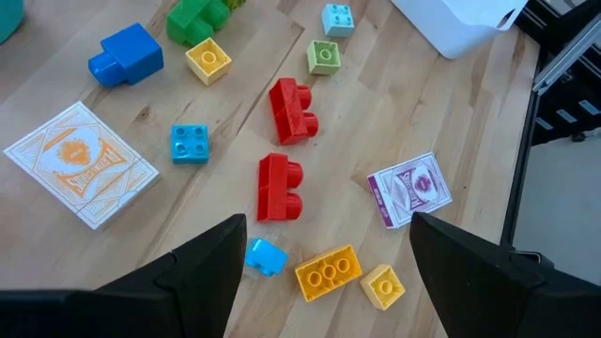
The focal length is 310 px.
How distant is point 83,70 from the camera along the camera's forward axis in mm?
279

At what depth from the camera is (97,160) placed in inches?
9.85

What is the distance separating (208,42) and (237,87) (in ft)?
0.168

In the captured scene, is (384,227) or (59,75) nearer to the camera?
(59,75)

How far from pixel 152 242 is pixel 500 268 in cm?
27.0

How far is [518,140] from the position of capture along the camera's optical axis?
18.20 inches

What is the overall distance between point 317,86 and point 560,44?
1.542ft

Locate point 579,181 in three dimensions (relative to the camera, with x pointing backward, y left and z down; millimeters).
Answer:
(-1841, -1693, 59)

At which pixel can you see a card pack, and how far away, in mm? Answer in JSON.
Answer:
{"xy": [410, 190], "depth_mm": 351}

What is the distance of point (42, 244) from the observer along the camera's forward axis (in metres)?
0.240

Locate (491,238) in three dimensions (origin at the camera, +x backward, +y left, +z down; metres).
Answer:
(-0.399, -0.250, 0.087)

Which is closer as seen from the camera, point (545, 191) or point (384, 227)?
point (384, 227)

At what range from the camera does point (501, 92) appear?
18.69 inches

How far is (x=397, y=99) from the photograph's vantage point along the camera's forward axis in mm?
399

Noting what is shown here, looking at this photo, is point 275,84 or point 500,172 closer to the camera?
point 275,84

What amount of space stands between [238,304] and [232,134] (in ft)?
0.541

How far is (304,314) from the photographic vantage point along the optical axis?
297 mm

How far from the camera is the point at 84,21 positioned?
0.290m
